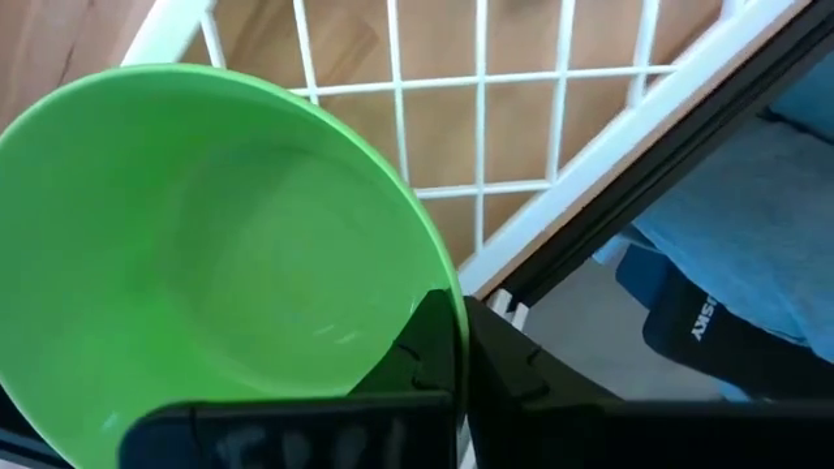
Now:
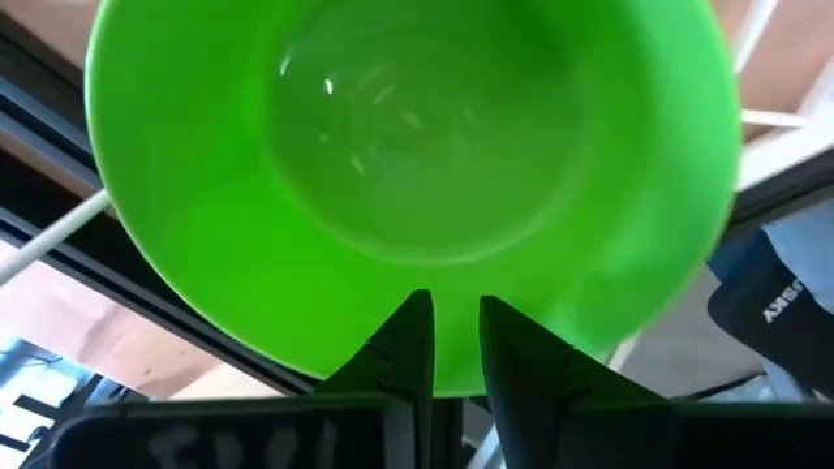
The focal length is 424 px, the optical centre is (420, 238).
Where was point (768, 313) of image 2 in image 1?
[695, 331]
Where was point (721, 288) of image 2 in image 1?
[650, 316]
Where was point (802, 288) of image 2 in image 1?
[715, 302]
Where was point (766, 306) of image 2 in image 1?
[693, 325]
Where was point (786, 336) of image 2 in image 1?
[718, 350]
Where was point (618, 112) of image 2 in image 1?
[387, 204]
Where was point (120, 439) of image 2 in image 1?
on the gripper
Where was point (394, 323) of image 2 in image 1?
on the gripper
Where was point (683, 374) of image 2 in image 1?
hidden
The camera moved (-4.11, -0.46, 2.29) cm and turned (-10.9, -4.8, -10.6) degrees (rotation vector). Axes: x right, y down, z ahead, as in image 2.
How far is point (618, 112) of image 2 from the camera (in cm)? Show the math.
Same point in image 1: (387, 204)
Lens distortion: small
With the camera's turn undone = (387, 204) rotated by (10.9, 4.8, 10.6) degrees = (437, 119)
Shift in x = 437 - 618 = -181 px
Pixels from centre = 437 - 420 = 17 px
Depth = (focal length * move right - pixels from centre * move ahead) / shift = (424 * (-4.11) - 17 * 2.29) / (-181) = (-1742.64 - 38.93) / (-181) = -1781.57 / (-181) = 9.8 cm
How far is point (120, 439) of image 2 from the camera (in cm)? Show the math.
Same point in image 1: it moves with the camera, so can't triangulate
Estimated depth ~ 3.6 cm
